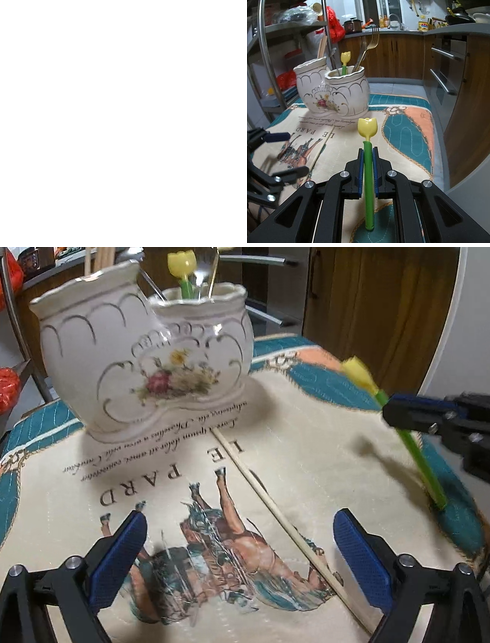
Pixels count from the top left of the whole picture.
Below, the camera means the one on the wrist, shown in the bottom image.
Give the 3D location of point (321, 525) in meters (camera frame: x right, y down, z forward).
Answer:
(0.047, 0.049, 0.134)

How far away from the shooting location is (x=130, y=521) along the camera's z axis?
0.094m

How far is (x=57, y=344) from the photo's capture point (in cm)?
10.1

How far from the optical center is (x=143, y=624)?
0.088 metres

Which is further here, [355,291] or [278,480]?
[355,291]

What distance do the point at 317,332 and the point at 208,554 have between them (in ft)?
2.191

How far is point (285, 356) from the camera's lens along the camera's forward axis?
10.79 inches

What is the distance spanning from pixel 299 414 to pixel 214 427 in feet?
0.251

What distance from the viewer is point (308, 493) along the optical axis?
0.490 feet

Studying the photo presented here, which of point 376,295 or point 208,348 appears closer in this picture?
point 208,348

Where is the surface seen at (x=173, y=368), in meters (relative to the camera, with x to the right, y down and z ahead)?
(-0.051, -0.056, 0.160)

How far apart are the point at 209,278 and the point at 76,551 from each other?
246mm

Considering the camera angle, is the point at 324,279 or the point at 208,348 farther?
the point at 324,279

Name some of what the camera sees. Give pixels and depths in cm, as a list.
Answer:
- printed horse mat (172, 466): 16.3 cm
- white ceramic double-pot utensil holder (148, 359): 14.4 cm

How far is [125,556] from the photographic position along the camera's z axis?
82mm

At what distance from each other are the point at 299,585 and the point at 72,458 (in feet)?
0.642

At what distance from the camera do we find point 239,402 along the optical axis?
0.214 metres

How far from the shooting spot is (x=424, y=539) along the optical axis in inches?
4.70
